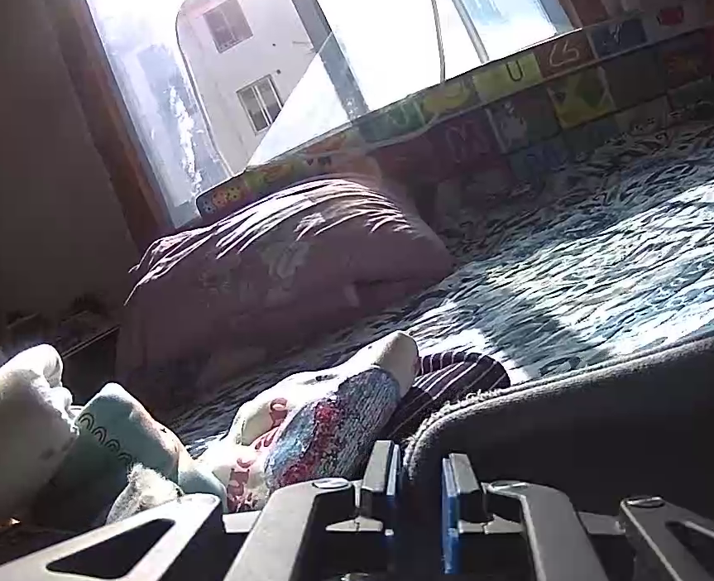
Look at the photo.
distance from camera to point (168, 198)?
It's 1841 mm away.
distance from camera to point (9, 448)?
It's 297 mm away.
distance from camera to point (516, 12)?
It's 1635 mm away.
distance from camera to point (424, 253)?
It's 1219 mm away.
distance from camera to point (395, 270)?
It's 1201 mm away.
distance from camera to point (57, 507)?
It's 317 mm away.
